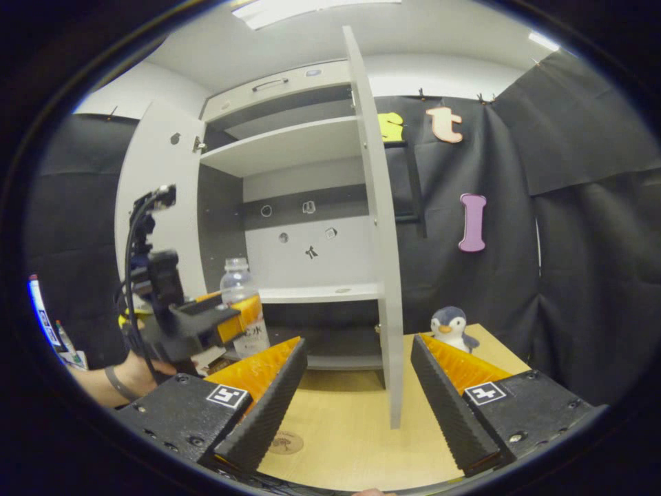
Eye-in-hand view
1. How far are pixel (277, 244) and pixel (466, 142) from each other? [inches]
38.7
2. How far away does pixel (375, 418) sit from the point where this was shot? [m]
0.345
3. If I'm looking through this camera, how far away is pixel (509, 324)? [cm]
75.4
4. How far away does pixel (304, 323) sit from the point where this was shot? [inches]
32.1
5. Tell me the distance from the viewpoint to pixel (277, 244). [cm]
79.2
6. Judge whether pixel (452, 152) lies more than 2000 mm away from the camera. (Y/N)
N.
